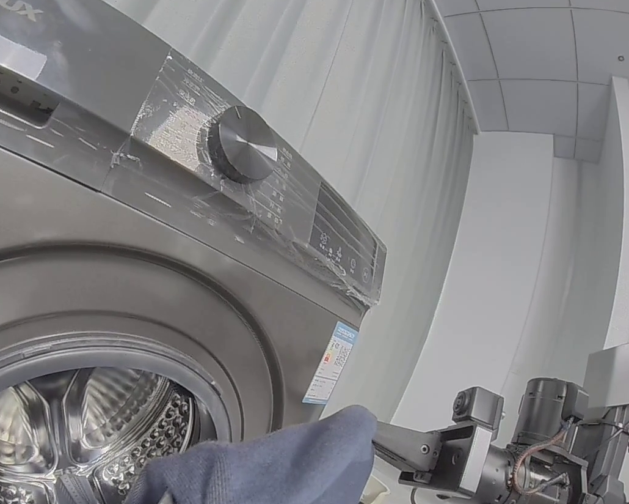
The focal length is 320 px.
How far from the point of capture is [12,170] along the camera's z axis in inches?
4.87

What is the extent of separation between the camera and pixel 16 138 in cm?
12.3

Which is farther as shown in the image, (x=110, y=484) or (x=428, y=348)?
(x=428, y=348)

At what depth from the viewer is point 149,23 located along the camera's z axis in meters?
0.66

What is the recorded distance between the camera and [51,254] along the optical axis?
0.499 feet

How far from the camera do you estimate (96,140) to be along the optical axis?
158mm

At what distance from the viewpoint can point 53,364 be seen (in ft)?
0.49

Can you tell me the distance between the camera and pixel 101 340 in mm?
180

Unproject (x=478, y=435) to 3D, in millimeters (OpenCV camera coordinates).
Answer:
(145, 141, 234)

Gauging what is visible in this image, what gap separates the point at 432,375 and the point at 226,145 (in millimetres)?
2431

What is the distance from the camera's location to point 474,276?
247.5 centimetres

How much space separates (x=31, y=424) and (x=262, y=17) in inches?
48.65

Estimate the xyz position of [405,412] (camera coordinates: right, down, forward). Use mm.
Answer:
(721, 1129, 2202)

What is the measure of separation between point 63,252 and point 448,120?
105.33 inches

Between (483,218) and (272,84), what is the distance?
2291 mm

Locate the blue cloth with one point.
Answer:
[258, 477]

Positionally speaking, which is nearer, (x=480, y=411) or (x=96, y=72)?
(x=96, y=72)

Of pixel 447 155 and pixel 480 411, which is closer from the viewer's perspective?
pixel 480 411
